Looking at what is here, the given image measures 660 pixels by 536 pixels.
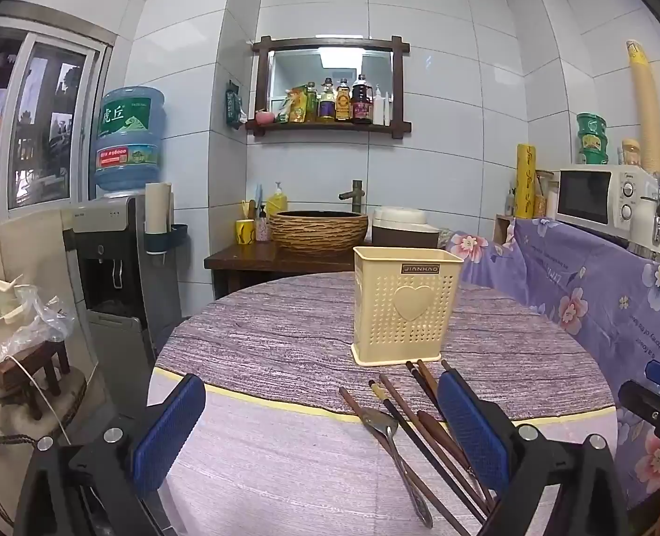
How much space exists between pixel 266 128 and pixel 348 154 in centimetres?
41.0

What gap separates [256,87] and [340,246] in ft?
3.087

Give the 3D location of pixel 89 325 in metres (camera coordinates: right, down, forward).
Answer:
(-0.954, 0.206, 0.825)

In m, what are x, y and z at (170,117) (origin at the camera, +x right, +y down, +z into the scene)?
(-0.618, -0.613, 0.899)

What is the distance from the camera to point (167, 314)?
993 millimetres

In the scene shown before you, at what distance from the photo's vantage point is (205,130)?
3.003 ft

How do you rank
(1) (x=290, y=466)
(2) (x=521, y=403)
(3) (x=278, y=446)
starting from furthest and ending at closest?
(2) (x=521, y=403), (3) (x=278, y=446), (1) (x=290, y=466)

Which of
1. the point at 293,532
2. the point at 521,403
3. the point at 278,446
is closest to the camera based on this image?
the point at 293,532

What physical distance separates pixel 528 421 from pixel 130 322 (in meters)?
1.090

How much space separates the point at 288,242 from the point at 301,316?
0.523 meters

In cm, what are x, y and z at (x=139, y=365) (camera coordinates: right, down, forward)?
(-70.8, 34.9, 85.5)

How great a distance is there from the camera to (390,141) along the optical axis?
1268 millimetres

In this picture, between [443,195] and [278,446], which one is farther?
[443,195]

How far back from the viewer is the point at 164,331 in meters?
0.946

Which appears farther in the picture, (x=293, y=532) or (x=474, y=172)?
(x=474, y=172)

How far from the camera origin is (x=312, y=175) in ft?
4.378

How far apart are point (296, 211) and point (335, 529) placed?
3.957ft

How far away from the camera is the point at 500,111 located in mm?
1165

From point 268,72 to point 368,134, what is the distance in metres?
0.606

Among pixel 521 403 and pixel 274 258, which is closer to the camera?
pixel 521 403

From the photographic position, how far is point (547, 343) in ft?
1.369

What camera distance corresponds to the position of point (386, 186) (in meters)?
1.327

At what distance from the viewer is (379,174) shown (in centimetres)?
131.4
